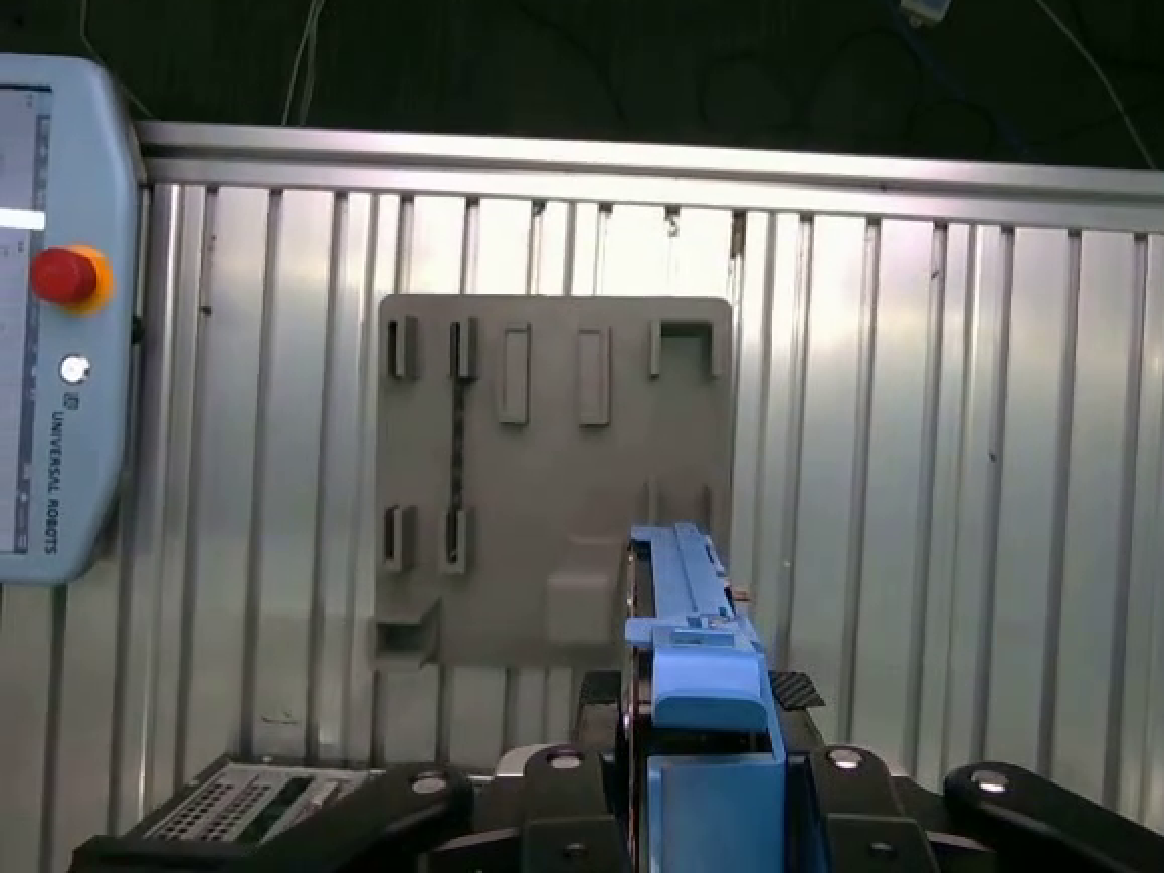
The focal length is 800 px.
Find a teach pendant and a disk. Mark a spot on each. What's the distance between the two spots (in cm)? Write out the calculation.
Teach pendant: at (53, 308), depth ≈ 43.7 cm
Disk: at (694, 662), depth ≈ 12.9 cm
Difference across the image ≈ 34.7 cm
Depth difference = 43.7 - 12.9 = 30.8 cm
Distance = sqrt(difference across the image^2 + depth difference^2) = sqrt(34.7^2 + 30.8^2) = 46.4 cm
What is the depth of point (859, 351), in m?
0.474
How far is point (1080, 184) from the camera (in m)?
0.468
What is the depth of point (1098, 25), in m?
1.297
